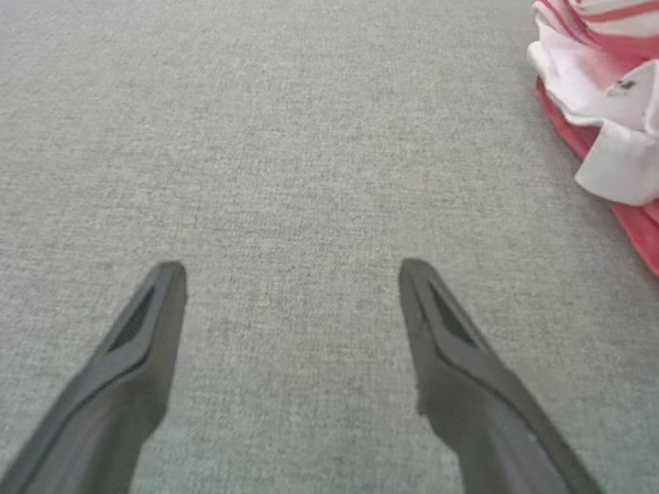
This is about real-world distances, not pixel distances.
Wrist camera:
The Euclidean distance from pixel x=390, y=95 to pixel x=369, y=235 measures 9 centimetres.
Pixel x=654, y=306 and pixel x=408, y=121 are 11 centimetres apart.
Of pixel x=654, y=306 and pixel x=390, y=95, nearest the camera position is pixel x=654, y=306.
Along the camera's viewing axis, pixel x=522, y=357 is 15 centimetres out.
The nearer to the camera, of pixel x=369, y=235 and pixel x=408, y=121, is pixel x=369, y=235.
